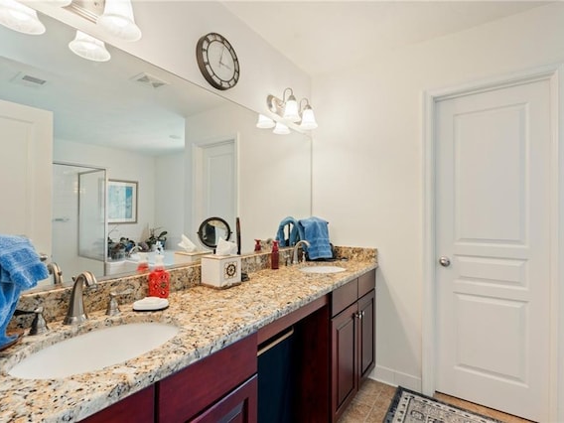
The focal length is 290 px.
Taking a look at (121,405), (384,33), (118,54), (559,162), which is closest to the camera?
(121,405)

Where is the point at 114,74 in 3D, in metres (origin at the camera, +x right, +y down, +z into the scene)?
(-0.71, -0.58, 1.25)

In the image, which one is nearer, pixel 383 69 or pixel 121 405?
pixel 121 405

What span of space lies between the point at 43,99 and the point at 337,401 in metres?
1.92

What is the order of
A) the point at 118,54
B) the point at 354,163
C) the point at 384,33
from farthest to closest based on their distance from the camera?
the point at 354,163, the point at 384,33, the point at 118,54

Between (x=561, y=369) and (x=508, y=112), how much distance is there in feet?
5.11

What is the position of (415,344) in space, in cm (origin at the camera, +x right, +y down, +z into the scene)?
(96, 96, 210)

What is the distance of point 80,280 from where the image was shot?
3.25 ft

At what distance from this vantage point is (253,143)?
81.0 inches

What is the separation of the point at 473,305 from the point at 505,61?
1.60 m

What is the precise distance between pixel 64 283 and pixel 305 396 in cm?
130

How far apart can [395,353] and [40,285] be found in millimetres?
2187

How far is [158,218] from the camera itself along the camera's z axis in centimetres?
142

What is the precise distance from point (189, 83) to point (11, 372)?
136 centimetres

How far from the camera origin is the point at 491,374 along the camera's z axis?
190 cm

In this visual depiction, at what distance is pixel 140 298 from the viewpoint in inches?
49.3

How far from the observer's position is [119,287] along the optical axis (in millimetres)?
1188

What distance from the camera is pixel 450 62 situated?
201 centimetres

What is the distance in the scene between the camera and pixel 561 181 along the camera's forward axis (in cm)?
164

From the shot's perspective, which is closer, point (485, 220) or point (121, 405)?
point (121, 405)

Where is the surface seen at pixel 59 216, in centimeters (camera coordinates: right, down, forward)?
(-81, 2, 107)

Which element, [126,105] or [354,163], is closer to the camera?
[126,105]

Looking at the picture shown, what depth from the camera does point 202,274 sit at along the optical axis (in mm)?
1508
